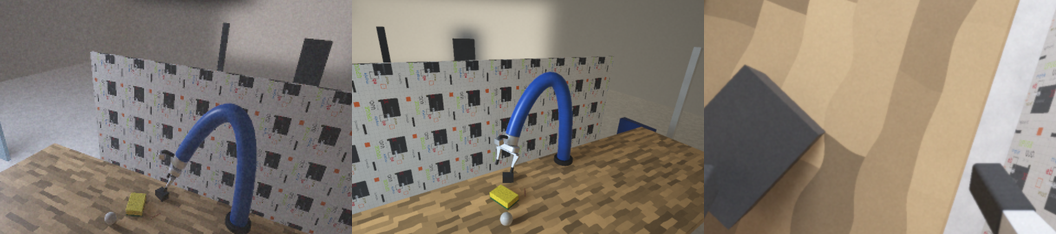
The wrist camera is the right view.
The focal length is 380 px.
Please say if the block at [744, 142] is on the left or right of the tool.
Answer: Left
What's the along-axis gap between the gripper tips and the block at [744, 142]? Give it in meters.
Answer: ~0.01 m
